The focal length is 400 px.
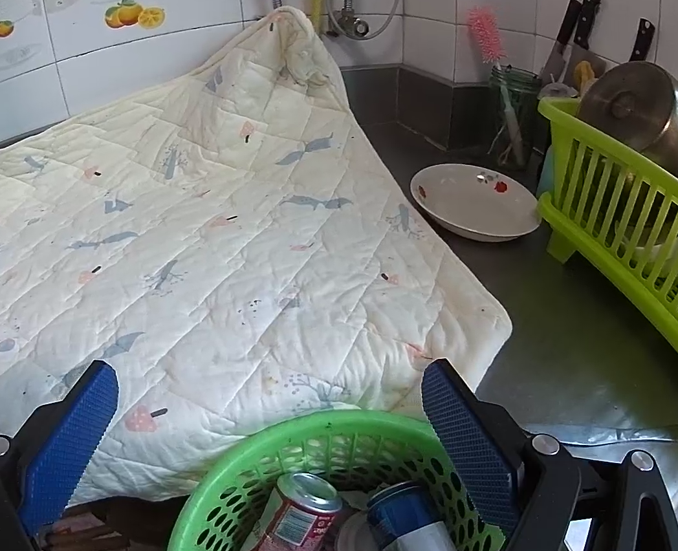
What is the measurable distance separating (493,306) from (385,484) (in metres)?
0.205

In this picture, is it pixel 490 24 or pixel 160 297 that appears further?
pixel 490 24

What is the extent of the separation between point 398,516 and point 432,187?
1.352 ft

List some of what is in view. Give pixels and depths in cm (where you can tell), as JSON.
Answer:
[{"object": "bowl", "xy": [472, 200], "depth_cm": 53.6}, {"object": "basket", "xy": [223, 513], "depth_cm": 29.1}, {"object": "red can", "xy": [291, 533], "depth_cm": 29.4}, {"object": "green dish rack", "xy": [669, 242]}]

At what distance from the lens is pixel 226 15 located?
54.6 cm

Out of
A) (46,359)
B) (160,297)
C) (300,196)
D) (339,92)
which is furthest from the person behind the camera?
(339,92)

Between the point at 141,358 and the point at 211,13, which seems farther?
the point at 211,13

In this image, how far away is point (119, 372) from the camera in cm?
30.2

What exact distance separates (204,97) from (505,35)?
1.858 ft

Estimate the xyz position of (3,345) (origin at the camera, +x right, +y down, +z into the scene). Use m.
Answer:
(-0.344, 0.080, 0.303)

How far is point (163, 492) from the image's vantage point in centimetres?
31.3

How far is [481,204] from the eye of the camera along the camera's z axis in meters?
0.531

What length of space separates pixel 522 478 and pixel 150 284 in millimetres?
399

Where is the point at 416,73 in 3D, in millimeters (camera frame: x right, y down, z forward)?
(160, -375, 678)

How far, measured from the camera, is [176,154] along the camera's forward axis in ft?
1.825

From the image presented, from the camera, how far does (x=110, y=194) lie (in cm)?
52.7

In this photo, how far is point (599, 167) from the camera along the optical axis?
1.135 ft

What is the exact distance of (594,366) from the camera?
33.2cm
